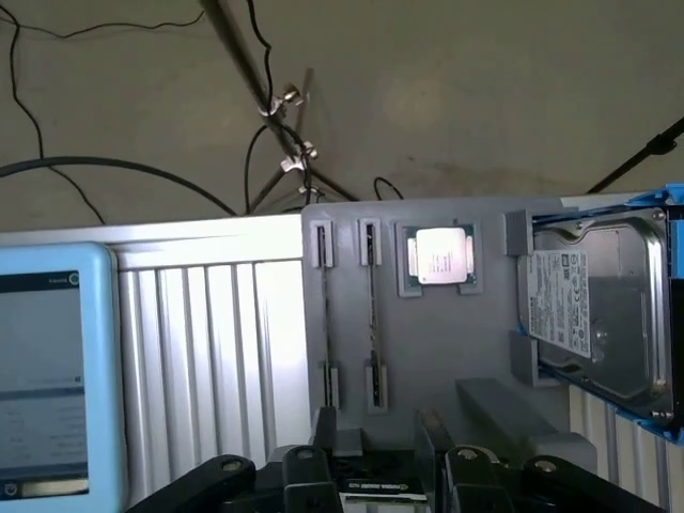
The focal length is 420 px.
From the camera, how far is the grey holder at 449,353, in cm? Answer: approximately 33.3 cm
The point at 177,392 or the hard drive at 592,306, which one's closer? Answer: the hard drive at 592,306
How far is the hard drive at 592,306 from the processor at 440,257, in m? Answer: approximately 0.112 m
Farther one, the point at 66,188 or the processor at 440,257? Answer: the point at 66,188
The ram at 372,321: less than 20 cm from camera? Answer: no
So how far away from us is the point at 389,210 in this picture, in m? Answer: approximately 0.332 m
